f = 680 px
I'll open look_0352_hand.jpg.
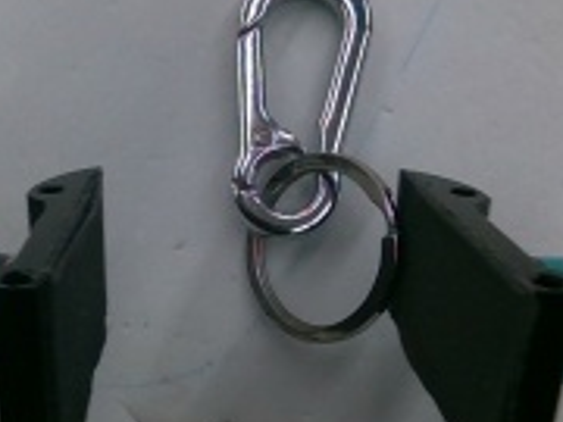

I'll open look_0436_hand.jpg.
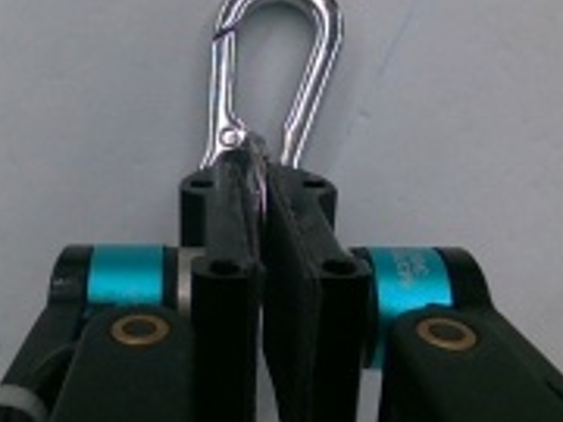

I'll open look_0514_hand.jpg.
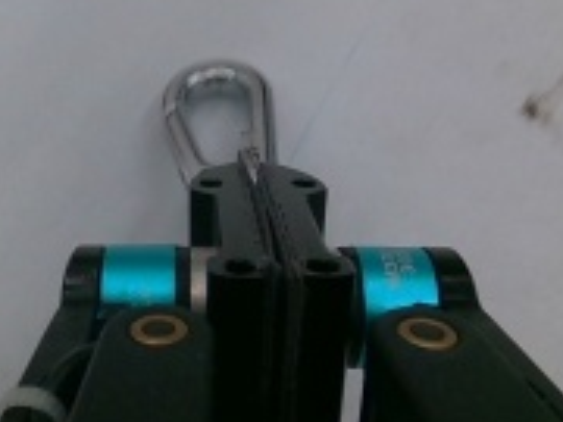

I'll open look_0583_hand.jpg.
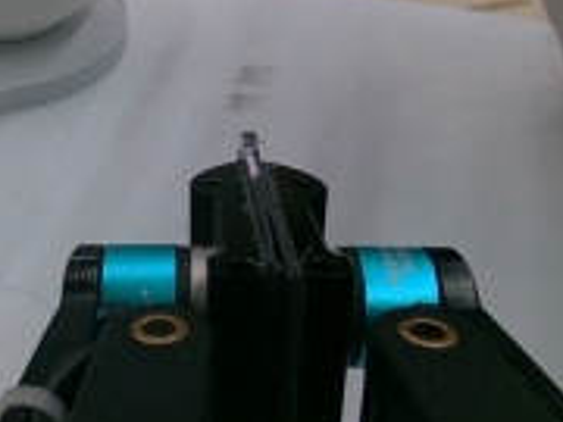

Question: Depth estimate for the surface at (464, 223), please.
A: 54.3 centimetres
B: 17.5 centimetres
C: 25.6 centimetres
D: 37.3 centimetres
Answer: D

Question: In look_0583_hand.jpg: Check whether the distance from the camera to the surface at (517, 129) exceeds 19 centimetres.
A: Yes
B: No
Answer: A

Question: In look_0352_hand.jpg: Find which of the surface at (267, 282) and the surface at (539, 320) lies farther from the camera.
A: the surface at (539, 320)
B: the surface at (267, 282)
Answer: B

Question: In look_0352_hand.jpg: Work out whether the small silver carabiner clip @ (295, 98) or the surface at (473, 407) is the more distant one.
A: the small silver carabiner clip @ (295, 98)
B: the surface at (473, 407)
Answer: A

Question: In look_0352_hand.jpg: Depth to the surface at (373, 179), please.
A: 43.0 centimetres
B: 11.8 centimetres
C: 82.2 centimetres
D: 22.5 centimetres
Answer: B

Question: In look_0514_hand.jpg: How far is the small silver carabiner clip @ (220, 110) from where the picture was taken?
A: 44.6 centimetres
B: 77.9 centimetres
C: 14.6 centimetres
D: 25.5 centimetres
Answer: C

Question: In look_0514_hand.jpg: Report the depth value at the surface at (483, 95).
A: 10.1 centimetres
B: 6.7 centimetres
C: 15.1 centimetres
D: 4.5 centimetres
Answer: C

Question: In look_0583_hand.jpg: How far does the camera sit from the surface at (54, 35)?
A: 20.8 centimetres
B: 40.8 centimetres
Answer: B

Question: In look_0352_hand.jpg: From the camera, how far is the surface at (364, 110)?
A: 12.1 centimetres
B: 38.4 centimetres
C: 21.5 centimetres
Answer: A

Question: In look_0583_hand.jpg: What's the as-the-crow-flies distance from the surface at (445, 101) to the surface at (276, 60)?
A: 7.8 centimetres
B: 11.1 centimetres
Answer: B

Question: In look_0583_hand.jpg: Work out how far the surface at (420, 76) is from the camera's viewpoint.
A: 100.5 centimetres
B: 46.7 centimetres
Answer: B

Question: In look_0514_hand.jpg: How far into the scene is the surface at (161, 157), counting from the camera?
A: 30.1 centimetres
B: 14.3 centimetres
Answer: B

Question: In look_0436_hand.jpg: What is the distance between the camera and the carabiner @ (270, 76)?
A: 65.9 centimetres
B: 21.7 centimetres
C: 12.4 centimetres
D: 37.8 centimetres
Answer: C

